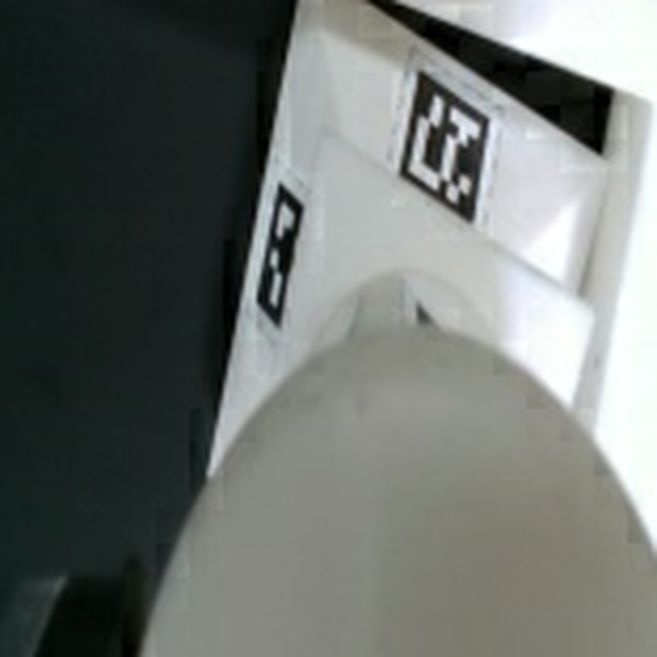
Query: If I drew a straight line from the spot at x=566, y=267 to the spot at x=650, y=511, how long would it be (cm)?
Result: About 3.9 centimetres.
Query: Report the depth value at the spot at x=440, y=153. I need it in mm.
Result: About 164 millimetres.
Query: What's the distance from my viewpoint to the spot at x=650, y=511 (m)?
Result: About 0.161 metres.
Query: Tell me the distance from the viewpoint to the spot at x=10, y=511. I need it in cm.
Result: About 21.7 centimetres.
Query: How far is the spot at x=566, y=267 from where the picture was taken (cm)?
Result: About 16.3 centimetres.
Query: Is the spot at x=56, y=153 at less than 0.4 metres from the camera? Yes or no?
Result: Yes.
